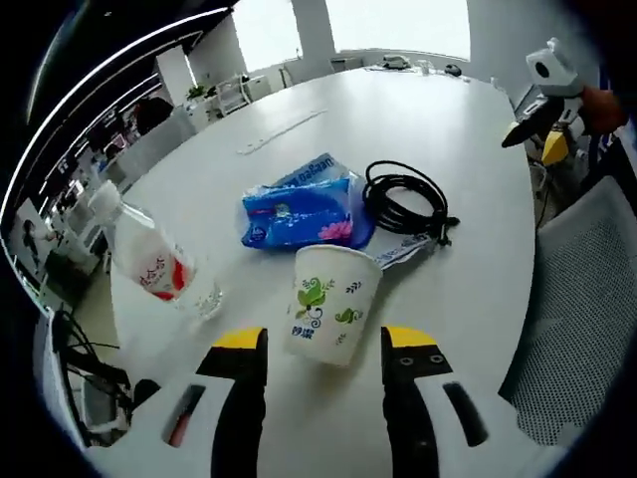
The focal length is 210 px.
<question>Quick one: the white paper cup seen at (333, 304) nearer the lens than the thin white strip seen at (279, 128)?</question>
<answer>Yes.</answer>
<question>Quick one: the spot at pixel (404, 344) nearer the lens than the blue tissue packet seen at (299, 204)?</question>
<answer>Yes.</answer>
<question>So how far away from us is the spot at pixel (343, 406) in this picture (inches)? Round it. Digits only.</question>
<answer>5</answer>
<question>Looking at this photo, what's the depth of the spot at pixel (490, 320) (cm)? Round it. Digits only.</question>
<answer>14</answer>
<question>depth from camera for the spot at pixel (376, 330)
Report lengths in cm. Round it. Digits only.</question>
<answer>17</answer>
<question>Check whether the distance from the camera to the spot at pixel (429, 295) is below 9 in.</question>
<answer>Yes.</answer>
